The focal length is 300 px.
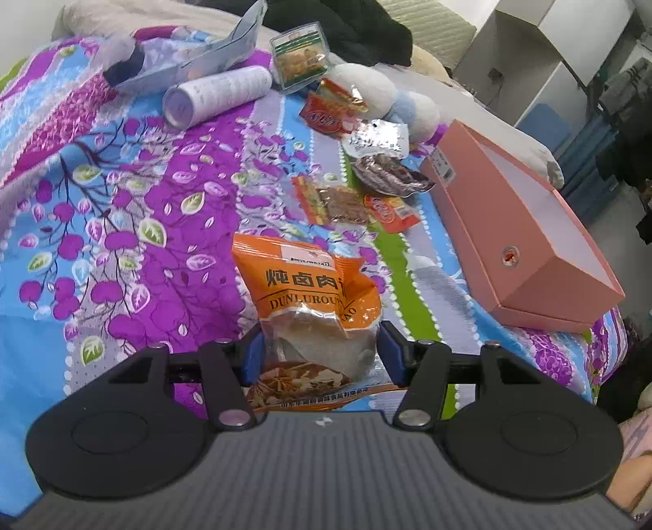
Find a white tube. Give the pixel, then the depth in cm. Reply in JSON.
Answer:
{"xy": [215, 94], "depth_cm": 32.6}

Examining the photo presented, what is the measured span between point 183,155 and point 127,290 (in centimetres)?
16.3

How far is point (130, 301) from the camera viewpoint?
0.569 feet

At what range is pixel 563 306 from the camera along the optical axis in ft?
1.024

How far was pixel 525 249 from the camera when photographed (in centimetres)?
27.5

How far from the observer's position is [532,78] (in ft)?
4.989

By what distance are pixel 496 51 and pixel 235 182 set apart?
243.3 centimetres

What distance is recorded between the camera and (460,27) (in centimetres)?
151.4

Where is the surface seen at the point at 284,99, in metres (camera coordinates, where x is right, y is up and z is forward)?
(-0.071, 0.269, 0.474)

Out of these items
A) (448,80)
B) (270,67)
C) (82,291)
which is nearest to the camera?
(82,291)

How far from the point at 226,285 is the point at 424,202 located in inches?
12.49

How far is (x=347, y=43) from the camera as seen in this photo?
2.214 ft

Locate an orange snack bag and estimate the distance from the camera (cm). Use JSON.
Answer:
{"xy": [309, 297], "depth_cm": 14.0}

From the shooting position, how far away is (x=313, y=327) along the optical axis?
13.1cm

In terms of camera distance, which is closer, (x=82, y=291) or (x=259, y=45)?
(x=82, y=291)

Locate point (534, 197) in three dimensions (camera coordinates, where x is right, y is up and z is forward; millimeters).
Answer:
(466, 129, 553)

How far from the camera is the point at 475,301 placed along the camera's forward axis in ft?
1.078

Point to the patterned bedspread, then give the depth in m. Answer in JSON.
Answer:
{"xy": [122, 195], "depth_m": 0.214}

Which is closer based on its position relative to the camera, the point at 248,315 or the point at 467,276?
the point at 248,315

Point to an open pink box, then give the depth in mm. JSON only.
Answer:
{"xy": [529, 236], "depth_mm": 272}

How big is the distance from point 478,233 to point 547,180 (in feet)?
3.480
